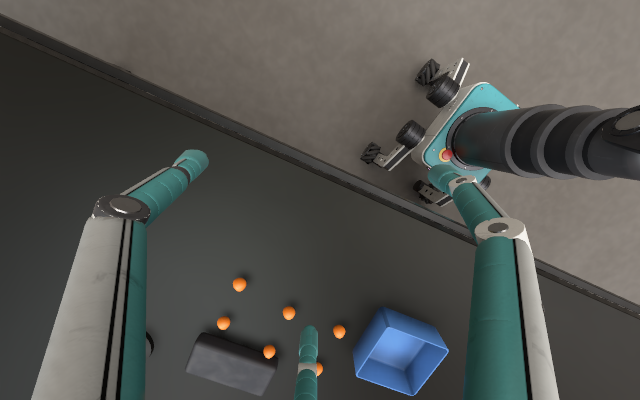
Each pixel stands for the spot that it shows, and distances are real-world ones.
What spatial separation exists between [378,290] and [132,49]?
139.8cm

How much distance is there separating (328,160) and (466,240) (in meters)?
0.840

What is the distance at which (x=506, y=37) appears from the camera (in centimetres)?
101.0

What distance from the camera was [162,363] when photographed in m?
0.463

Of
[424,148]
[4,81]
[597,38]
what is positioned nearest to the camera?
[4,81]

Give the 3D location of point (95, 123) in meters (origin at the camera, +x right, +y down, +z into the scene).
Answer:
(-0.326, -0.111, 0.336)

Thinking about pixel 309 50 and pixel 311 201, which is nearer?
pixel 311 201

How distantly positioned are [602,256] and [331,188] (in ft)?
6.131

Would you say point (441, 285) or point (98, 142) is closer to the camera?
point (98, 142)

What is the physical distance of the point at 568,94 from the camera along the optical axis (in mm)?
1073

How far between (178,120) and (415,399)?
27.14 inches

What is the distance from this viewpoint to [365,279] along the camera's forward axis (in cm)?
40.7

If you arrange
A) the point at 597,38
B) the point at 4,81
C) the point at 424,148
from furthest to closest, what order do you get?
the point at 597,38, the point at 424,148, the point at 4,81

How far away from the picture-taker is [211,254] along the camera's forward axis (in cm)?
39.4

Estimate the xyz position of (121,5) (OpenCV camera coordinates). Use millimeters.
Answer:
(-845, -828, 984)

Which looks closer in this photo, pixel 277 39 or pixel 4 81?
pixel 4 81

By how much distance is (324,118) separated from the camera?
3.632 feet

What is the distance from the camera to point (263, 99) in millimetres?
1085

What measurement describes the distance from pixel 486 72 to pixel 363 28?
1.942 ft

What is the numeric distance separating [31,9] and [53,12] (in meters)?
0.092

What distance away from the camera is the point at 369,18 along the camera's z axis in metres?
0.993

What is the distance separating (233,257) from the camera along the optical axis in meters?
0.396

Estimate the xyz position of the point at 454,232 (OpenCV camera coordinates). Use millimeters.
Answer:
(243, 59, 418)
